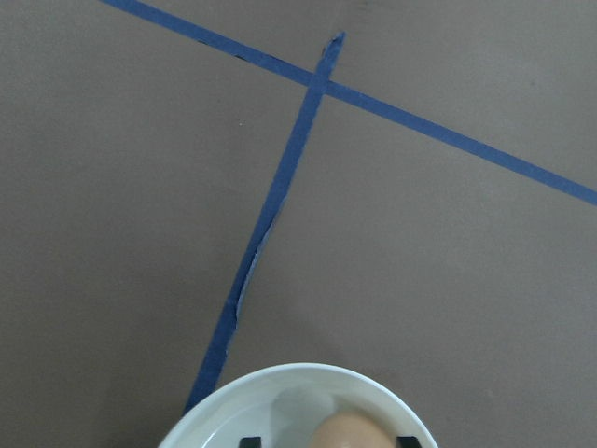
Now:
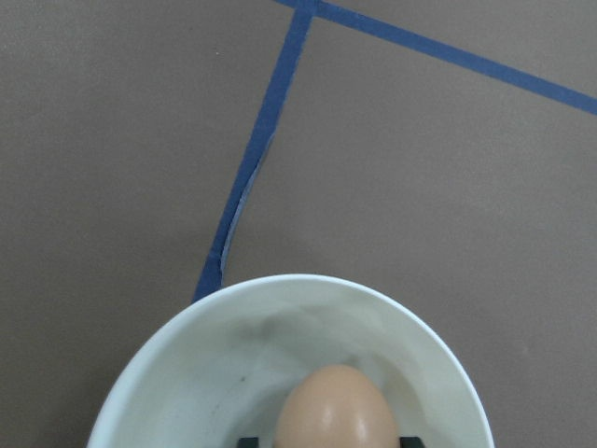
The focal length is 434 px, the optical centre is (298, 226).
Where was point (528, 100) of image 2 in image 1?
[502, 175]
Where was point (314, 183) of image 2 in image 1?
[319, 241]
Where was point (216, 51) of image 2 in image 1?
[239, 122]
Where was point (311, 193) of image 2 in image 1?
[315, 250]
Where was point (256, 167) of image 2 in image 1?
[270, 226]
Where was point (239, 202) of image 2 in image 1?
[254, 256]
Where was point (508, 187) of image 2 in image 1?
[482, 250]
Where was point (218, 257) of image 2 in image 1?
[234, 304]
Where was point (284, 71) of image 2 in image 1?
[296, 142]
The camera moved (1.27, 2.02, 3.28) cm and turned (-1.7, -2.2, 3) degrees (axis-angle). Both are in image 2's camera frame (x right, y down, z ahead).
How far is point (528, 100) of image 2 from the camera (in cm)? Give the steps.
Match in image 1: (502, 175)
Lens distortion: small
Without the rotation = (502, 175) rotated by (1.7, 2.2, -3) degrees = (520, 149)
Disparity in y = 149 - 100 = 49 px
Pixels from centre = 149 - 226 = -77 px
Depth = (focal length * move down - pixels from centre * move ahead) / disparity = (434 * 2.02 - (-77) * 3.28) / 49 = (876.68 - (-252.56)) / 49 = 1129.24 / 49 = 23.0 cm
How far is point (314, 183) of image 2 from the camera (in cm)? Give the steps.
Match in image 1: (319, 241)
Lens distortion: small
Without the rotation = (319, 241) rotated by (1.7, 2.2, -3) degrees = (336, 227)
Disparity in y = 227 - 183 = 44 px
Pixels from centre = 227 - 226 = 1 px
Depth = (focal length * move down - pixels from centre * move ahead) / disparity = (434 * 2.02 - 1 * 3.28) / 44 = (876.68 - 3.28) / 44 = 873.4 / 44 = 19.8 cm
